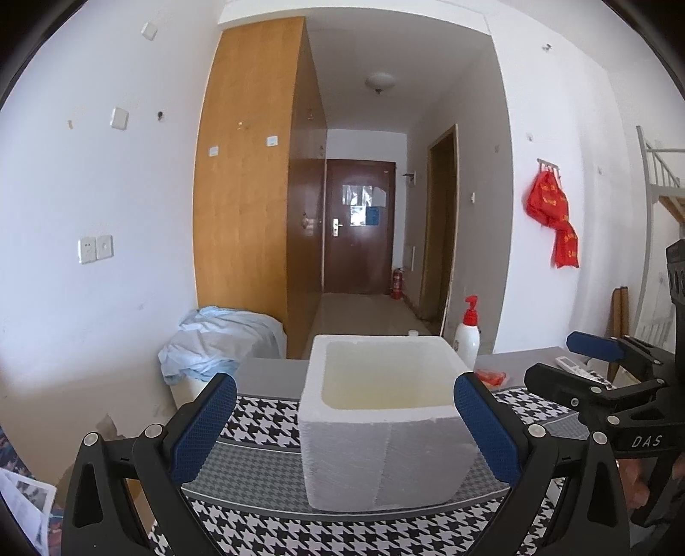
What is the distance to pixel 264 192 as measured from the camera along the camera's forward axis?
1297 mm

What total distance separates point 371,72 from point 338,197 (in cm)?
202.8

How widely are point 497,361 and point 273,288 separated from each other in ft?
3.90

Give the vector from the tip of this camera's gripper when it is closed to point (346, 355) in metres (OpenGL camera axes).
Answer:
(0.004, -0.041, -0.211)

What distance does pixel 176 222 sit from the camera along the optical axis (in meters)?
1.15

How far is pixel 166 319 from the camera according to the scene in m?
1.12

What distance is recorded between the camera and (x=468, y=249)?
183.5cm

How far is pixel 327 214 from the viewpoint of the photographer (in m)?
3.73

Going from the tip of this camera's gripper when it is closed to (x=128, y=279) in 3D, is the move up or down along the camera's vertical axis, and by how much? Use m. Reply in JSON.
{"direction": "up", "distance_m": 0.111}

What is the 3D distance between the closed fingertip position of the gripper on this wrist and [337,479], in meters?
0.16

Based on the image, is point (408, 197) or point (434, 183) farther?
point (408, 197)

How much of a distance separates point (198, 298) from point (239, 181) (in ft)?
2.45

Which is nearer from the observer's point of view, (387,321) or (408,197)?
(387,321)

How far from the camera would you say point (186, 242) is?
4.216 feet

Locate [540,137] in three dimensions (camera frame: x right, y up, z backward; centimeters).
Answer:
(122.4, 100.1, -107.3)

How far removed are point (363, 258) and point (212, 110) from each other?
3.02 metres

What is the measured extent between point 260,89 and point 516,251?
1756 millimetres

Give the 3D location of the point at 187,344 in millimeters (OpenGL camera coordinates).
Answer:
(-759, -224, -1099)

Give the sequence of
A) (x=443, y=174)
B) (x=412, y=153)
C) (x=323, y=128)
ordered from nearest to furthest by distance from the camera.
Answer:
(x=443, y=174) < (x=323, y=128) < (x=412, y=153)

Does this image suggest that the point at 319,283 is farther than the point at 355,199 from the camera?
No

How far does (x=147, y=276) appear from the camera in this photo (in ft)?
3.14

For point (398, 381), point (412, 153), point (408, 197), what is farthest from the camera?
point (408, 197)

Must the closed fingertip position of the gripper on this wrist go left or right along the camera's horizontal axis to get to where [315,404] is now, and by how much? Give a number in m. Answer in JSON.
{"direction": "left", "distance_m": 0.024}

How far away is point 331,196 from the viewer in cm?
365.8

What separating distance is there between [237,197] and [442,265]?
86.89 inches

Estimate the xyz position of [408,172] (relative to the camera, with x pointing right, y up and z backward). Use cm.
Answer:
(92.4, 181.3, -343.7)

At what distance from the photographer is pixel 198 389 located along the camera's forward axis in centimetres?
103.1
